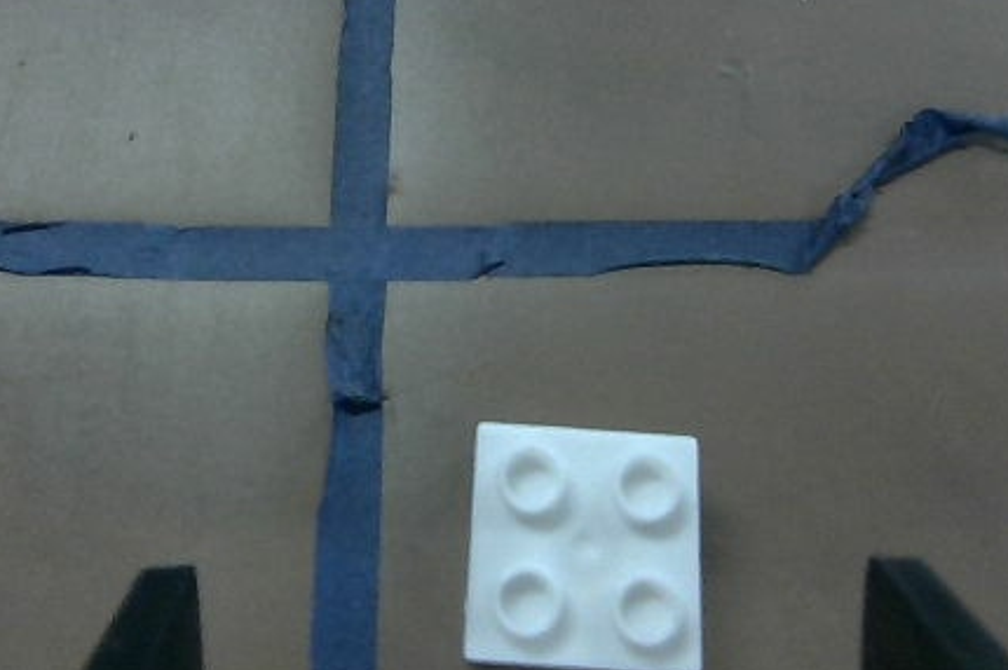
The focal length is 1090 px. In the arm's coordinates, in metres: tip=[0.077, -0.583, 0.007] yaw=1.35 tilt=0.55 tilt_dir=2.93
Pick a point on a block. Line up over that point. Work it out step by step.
Block: pixel (584, 561)
Where the gripper would land: (525, 589)
Error right in the image ~ 0.008 m
Error up in the image ~ 0.003 m
Image right, in the arm's axes = (cos(yaw), sin(yaw)) = (cos(1.35), sin(1.35)) = (0.219, 0.976)
Image up, in the arm's axes = (-sin(yaw), cos(yaw)) = (-0.976, 0.219)
Move = error right * image right + error up * image up = 0.008 * (0.219, 0.976) + 0.003 * (-0.976, 0.219) = (-0.001, 0.008) m
Goal = tip + move = (0.077, -0.583) + (-0.001, 0.008) = (0.076, -0.575) m
Length of the move = sqrt((-0.001)**2 + 0.008**2) = 0.008 m
Lined up before the move (within 0.02 m)? 0.008 < 0.02, so yes
